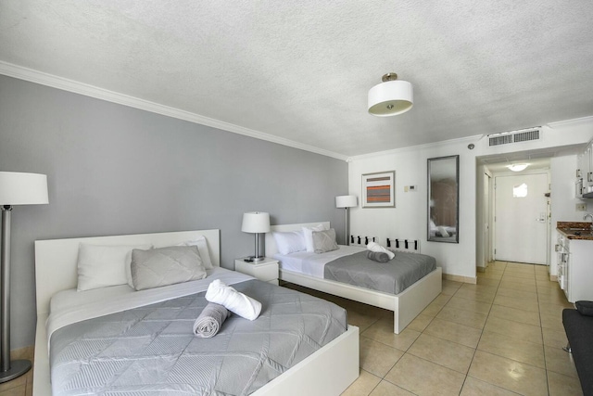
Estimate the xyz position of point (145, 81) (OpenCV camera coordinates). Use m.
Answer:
(-1.44, -1.11, 2.40)

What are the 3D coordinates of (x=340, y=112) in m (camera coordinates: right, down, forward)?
(0.55, -1.07, 3.19)

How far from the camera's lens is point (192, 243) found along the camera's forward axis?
9.93 feet

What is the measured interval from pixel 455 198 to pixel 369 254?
2127 mm

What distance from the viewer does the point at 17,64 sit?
6.95 ft

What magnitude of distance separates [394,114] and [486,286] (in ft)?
12.3

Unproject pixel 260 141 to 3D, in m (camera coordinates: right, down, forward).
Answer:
(-0.58, -0.92, 4.09)

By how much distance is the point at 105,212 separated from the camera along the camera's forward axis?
8.48 feet

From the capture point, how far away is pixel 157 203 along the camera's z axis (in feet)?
9.67

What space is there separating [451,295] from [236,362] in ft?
12.1

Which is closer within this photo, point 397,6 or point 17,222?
point 397,6

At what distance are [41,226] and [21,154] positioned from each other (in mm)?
647

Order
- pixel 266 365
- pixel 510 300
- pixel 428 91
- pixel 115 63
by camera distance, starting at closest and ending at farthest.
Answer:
pixel 266 365, pixel 115 63, pixel 428 91, pixel 510 300

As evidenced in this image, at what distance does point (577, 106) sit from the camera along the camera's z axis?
2.91 meters

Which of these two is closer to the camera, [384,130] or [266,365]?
[266,365]

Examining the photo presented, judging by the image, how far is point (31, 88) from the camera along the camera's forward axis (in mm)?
2250

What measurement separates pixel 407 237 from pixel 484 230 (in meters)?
1.77

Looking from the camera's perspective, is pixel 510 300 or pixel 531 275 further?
pixel 531 275

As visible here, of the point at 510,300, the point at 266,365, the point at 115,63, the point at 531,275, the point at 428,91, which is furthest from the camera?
the point at 531,275

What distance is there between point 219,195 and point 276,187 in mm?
1094

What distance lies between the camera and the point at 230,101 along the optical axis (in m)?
2.85

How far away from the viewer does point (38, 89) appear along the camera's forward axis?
228 centimetres

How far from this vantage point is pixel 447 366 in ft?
7.03
